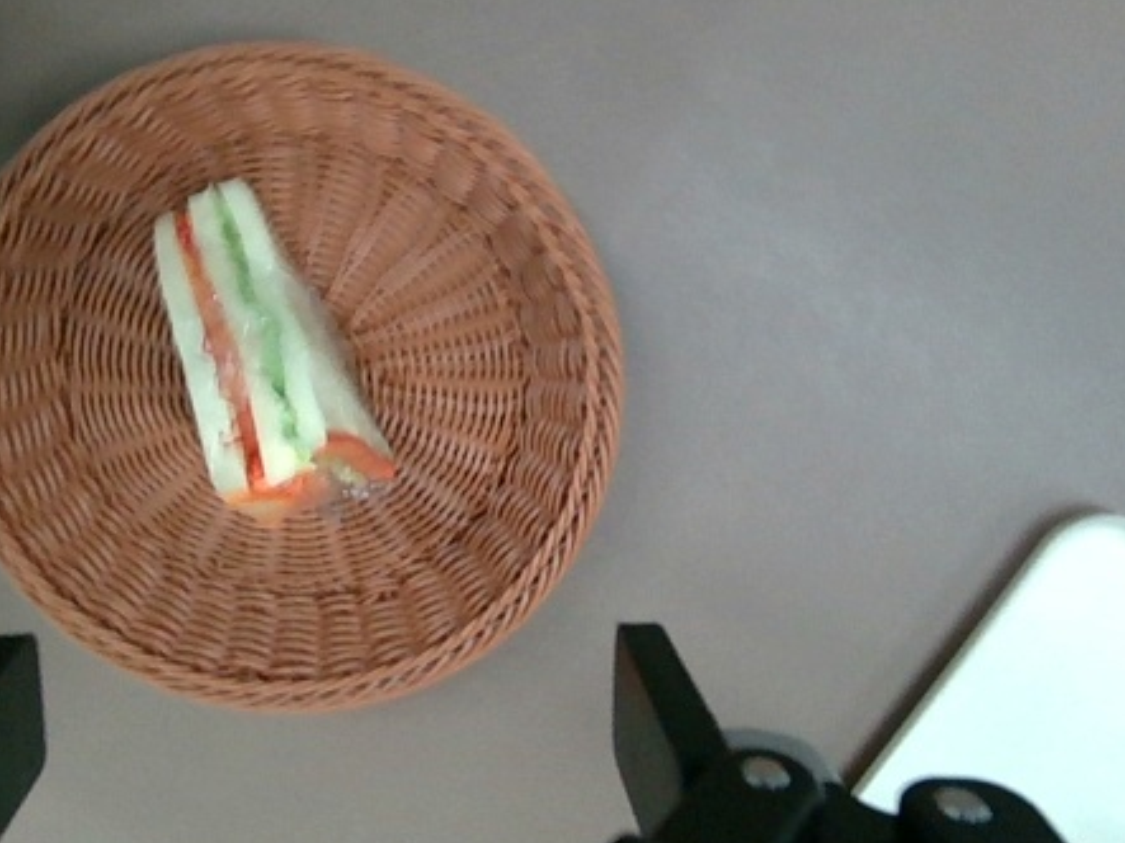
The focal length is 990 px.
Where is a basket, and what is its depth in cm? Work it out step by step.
Position in the image: (486, 537)
Edges: (279, 46), (279, 709)
Size in pixels = 709 - 46 = 663 px
True size ≈ 29.9 cm
Depth = focal length · true size / size in pixels = 990 · 29.9 / 663 = 44.6 cm
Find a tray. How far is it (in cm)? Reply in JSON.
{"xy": [1116, 689], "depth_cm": 50.1}
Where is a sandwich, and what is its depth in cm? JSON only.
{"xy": [262, 351], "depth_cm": 38.1}
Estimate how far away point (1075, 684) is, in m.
0.500
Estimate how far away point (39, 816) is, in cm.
51.6
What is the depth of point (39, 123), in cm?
45.9
